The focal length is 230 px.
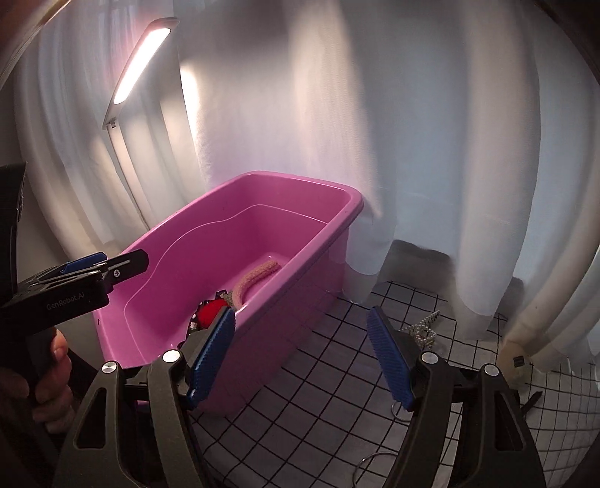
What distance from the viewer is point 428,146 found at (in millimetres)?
253

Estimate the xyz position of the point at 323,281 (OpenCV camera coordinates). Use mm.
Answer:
(30, 35, 311)

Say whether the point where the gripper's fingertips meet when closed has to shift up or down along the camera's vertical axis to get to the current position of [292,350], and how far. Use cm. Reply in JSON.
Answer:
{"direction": "down", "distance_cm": 10.4}

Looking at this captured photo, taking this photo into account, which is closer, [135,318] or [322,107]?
[322,107]

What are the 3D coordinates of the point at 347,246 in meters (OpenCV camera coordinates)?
(0.070, -0.013, 0.345)

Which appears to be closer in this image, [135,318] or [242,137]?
[135,318]

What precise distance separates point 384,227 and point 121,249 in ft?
2.149

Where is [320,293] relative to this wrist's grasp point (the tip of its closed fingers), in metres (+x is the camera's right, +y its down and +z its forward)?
(0.027, 0.017, 0.194)

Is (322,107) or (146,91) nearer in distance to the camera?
(322,107)

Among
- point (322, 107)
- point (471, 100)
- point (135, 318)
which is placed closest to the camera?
point (471, 100)

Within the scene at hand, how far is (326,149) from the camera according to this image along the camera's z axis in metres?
0.299

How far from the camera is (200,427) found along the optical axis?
9.76 inches

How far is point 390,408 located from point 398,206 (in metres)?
0.298

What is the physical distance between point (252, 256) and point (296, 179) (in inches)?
7.97

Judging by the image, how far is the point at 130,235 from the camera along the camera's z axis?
1.583 feet

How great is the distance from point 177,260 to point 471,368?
1.683ft

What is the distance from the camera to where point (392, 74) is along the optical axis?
20.8cm

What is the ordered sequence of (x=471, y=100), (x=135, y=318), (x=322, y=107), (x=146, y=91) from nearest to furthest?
1. (x=471, y=100)
2. (x=322, y=107)
3. (x=135, y=318)
4. (x=146, y=91)

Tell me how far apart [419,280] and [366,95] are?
32.2 centimetres

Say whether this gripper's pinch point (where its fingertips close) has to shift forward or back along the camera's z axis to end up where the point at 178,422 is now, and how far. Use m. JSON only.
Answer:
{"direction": "back", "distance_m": 0.085}

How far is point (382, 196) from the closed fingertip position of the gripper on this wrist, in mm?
196

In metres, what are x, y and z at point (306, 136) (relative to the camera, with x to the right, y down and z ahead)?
(0.008, -0.186, 0.326)

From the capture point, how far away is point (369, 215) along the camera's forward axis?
0.955ft

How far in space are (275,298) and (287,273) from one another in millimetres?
26

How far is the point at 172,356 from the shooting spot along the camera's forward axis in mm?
69

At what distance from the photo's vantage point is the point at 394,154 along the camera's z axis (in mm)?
233

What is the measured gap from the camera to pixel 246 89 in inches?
12.21
